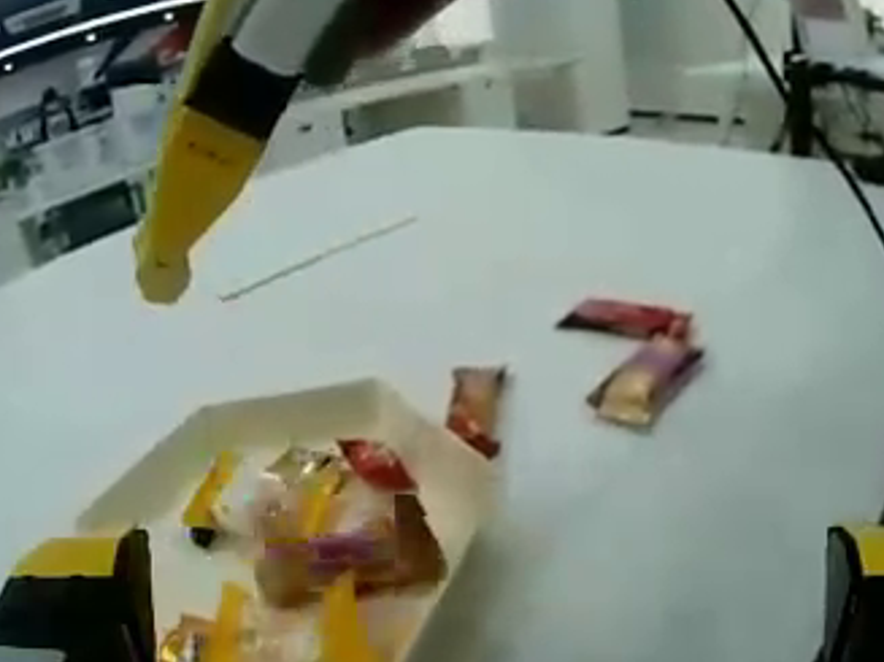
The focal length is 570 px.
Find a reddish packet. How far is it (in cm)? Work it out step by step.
Pixel: (596, 314)
Endpoints: (570, 311), (691, 329)
Apparent size = sqrt((691 - 570)^2 + (329 - 311)^2) = 122 px
Real size: about 8.9 cm
Distance from the camera = focal length * real size / apparent size = 570 * 8.9 / 122 = 41.6 cm
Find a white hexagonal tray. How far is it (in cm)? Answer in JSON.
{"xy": [363, 409], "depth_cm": 32.0}
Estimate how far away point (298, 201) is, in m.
0.896
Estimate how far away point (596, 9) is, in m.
4.031
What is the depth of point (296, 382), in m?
0.398
